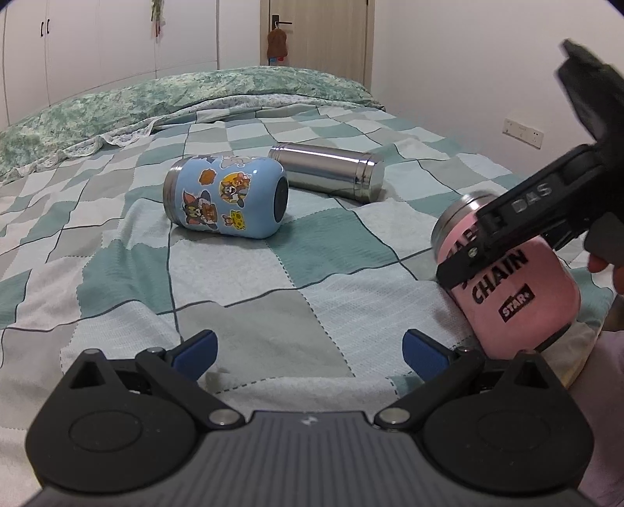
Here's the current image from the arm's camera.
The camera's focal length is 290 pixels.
Give a pixel on a blue cartoon cup, and its distance along the optical axis in centimetres. -> x=230, y=197, 24.3 cm
Given the spot at pixel x=495, y=410 and the spot at pixel x=379, y=291, return the one closer to the camera. -> spot at pixel x=495, y=410
Point to the pink cup, then give the depth in centimetres. -> x=518, y=296, 13.4 cm
Is the spot at pixel x=370, y=110 or is the spot at pixel x=93, y=309 the farther one from the camera? -> spot at pixel x=370, y=110
Give the pixel coordinates of the steel cup. -> x=332, y=171
Point to a door. -> x=316, y=31
